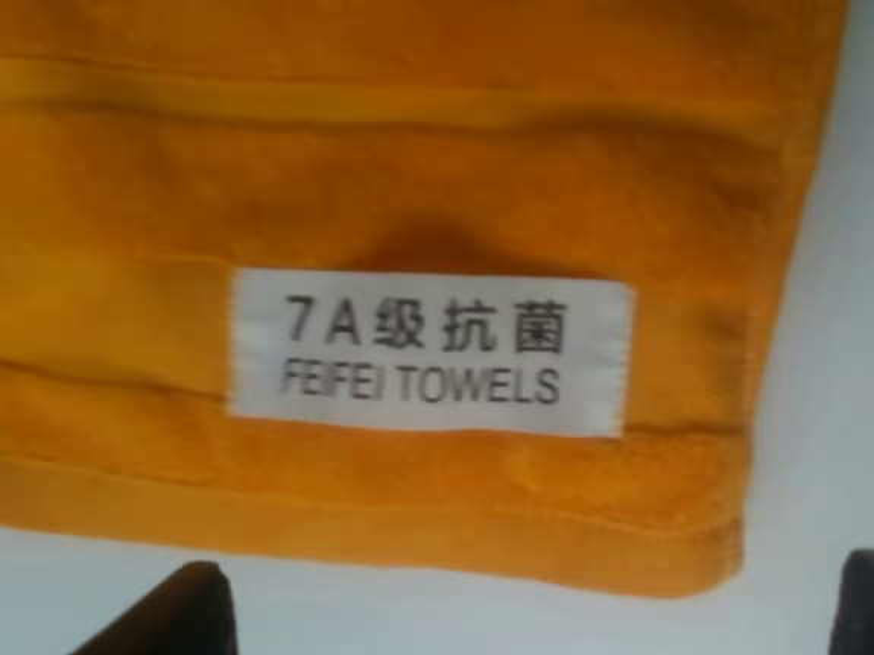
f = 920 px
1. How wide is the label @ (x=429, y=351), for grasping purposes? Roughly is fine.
Probably around 3 centimeters.
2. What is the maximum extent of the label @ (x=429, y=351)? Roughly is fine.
8 centimeters end to end.
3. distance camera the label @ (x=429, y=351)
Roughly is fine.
Looks like 18 centimeters.
